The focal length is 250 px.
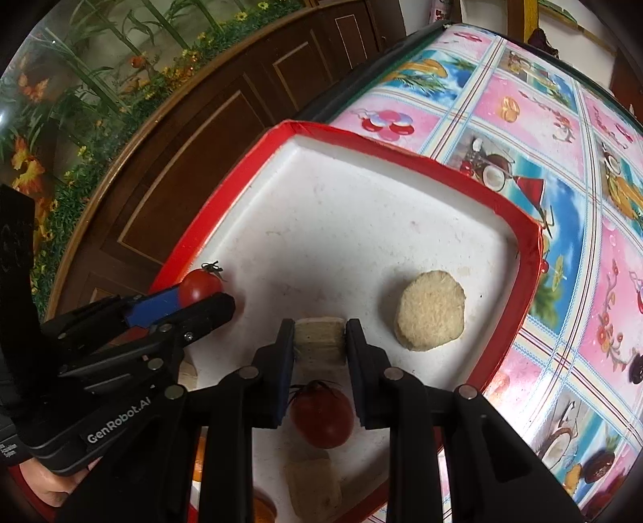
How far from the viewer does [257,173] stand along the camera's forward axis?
182 mm

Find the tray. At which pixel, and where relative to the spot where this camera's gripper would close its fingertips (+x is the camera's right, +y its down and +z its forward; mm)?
(401, 155), offset (49, -104, 5)

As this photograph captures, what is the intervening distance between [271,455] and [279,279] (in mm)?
115

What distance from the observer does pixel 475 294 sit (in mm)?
118

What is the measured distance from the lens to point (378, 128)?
0.594 feet

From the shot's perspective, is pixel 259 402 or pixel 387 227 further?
pixel 387 227

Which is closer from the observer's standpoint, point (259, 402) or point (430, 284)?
point (259, 402)

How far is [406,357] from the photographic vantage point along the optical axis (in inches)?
4.66

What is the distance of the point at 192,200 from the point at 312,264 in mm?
796

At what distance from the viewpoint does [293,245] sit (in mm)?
163

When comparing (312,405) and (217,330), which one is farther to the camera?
(217,330)

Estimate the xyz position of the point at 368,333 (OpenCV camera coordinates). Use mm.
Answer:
(27, 37, 129)

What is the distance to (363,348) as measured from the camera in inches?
3.61

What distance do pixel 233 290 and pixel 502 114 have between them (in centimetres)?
28.1

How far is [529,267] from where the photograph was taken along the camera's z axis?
0.095 metres

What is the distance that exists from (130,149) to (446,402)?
2.693 feet

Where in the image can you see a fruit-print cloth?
(562,120)

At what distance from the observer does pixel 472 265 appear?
0.123 m

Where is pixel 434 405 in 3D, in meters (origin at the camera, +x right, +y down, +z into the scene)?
(0.037, 0.044, 0.063)
